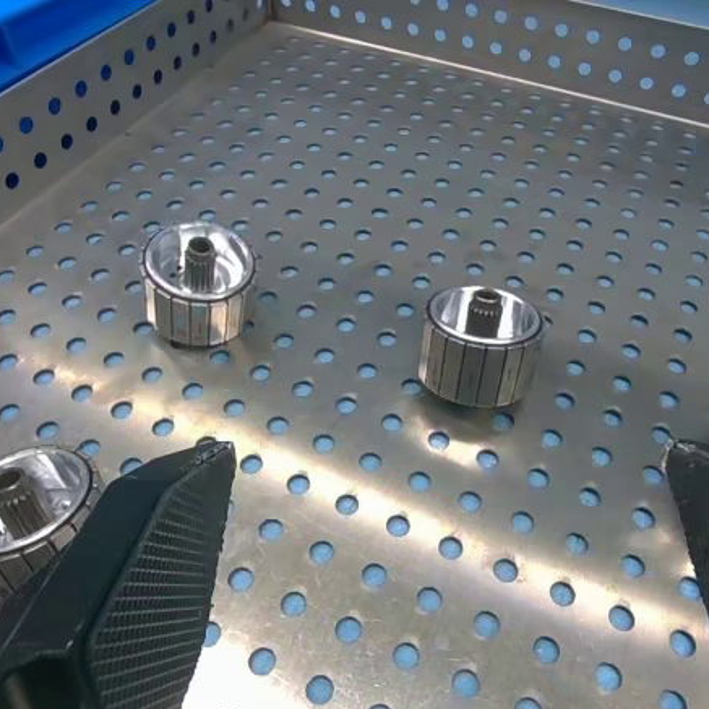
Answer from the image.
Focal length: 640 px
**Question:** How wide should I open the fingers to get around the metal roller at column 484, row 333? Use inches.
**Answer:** 1.4 in.

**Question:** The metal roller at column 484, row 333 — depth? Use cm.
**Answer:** 20.2 cm.

